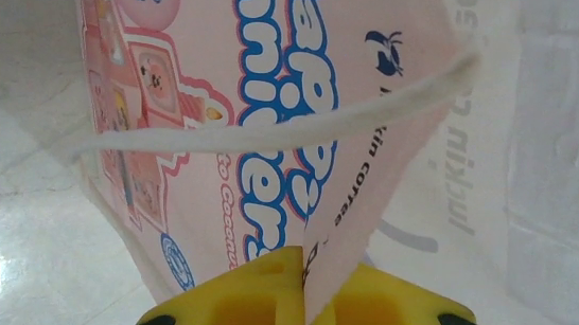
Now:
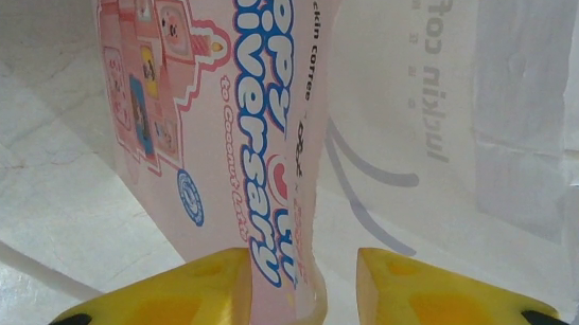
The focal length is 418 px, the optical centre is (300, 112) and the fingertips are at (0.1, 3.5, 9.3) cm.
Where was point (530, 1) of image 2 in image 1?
out of view
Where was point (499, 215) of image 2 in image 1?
[534, 307]
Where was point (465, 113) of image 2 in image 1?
[497, 189]
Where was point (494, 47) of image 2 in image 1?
[538, 122]
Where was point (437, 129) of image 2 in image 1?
[462, 198]
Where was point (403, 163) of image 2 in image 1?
[420, 224]
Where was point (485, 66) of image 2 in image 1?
[525, 141]
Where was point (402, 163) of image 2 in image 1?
[418, 224]
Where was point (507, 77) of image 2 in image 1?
[553, 161]
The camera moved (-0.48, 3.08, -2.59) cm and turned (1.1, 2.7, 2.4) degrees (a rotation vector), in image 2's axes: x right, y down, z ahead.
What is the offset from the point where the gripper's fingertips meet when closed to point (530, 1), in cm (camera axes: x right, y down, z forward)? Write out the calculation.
Same point in image 1: out of view, so can't triangulate
Depth: about 16.0 cm
Right of the camera = (x - centre x) * depth / focal length = (530 - 300) * 16.0 / 418 = 8.8 cm
Down from the camera = (y - centre y) * depth / focal length = (1 - 112) * 16.0 / 418 = -4.2 cm
Offset = (right, down, depth) - fingertips = (8.8, -4.2, 16.0) - (0.1, 3.5, 9.3) = (8.7, -7.7, 6.7) cm
Would closing now pinch that exact spot? no
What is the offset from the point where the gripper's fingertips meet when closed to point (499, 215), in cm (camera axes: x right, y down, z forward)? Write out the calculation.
Same point in image 1: (534, 307)
Lens distortion: small
Without the rotation = (534, 307) rotated by (-1.1, -2.7, -2.4) degrees = (519, 302)
Shift in y = 302 - 215 = 87 px
Pixels from centre = 302 - 112 = 190 px
Depth = (focal length * move down - pixels from centre * move ahead) / shift = (418 * 3.08 - 190 * (-2.59)) / 87 = (1287.44 - (-492.1)) / 87 = 1779.54 / 87 = 20.5 cm
Right of the camera = (x - centre x) * depth / focal length = (499 - 300) * 20.5 / 418 = 9.8 cm
Down from the camera = (y - centre y) * depth / focal length = (215 - 112) * 20.5 / 418 = 5.1 cm
Offset = (right, down, depth) - fingertips = (9.8, 5.1, 20.5) - (0.1, 3.5, 9.3) = (9.7, 1.6, 11.2) cm
Would closing now pinch that exact spot? no
